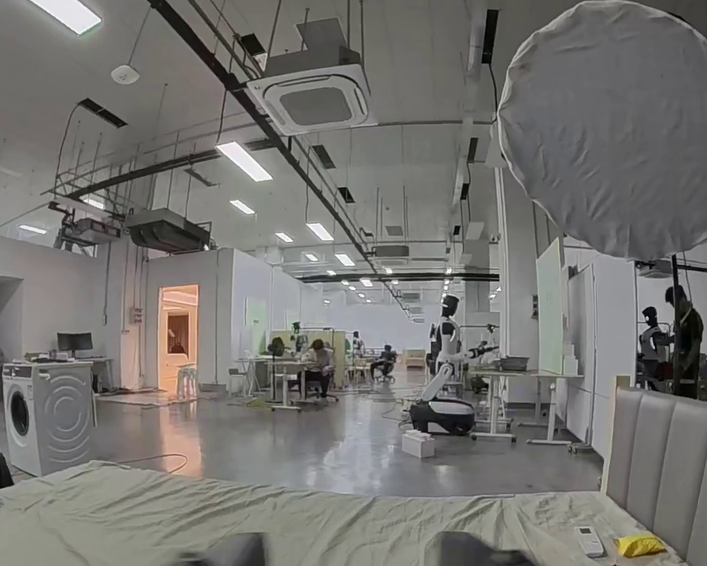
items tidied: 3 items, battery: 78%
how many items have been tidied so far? 3 items
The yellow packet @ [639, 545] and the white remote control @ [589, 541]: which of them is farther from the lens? the white remote control
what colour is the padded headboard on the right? grey
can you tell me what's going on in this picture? it's a view across a bed into a big, bright workspace with a washing machine, desks, a few people and a humanoid robot on a wheeled base.
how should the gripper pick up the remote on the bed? gently by its sides, without pressing the buttons
